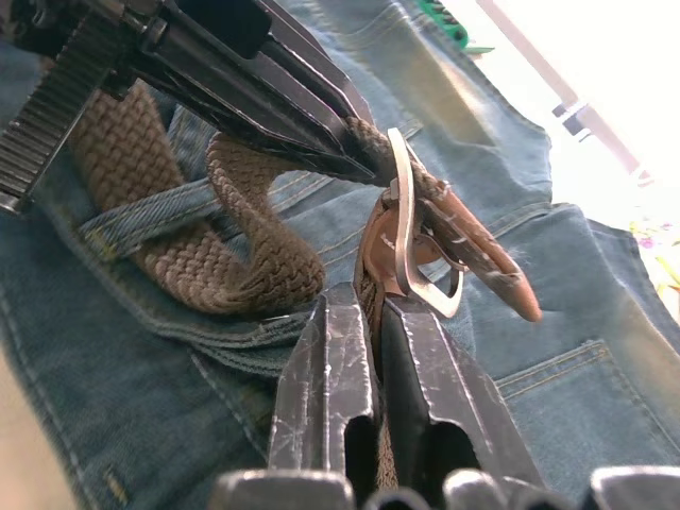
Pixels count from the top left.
<question>Checking: how far is point (32,143) from my camera right now? I need it in centimetres.</question>
<answer>Roughly 9.3 cm.</answer>
<question>Checking: how far is point (342,104) from my camera right now? I need it in centimetres.</question>
<answer>Roughly 12.2 cm.</answer>
<question>Checking: how far is the braided belt near (225,252) from my camera right now? I need it in centimetres.</question>
<answer>Roughly 13.8 cm.</answer>
